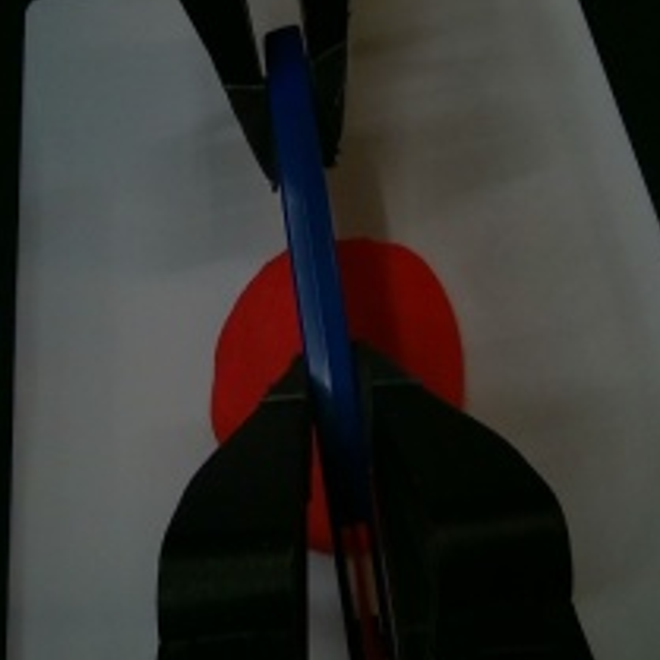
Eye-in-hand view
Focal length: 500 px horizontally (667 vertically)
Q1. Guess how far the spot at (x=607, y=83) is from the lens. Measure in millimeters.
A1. Around 204 mm

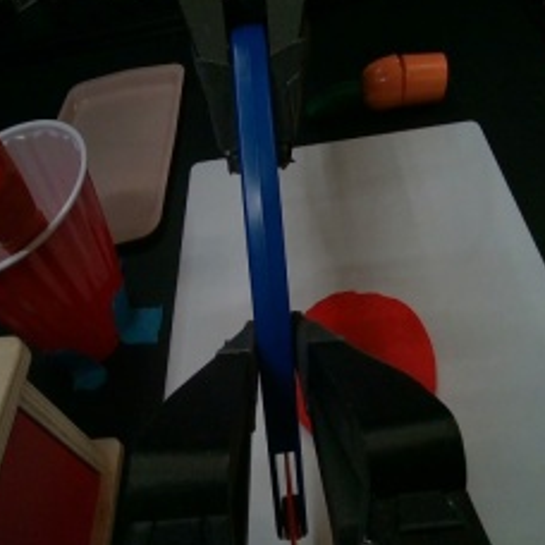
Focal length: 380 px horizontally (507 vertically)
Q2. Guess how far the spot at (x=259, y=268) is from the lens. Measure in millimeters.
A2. Around 119 mm

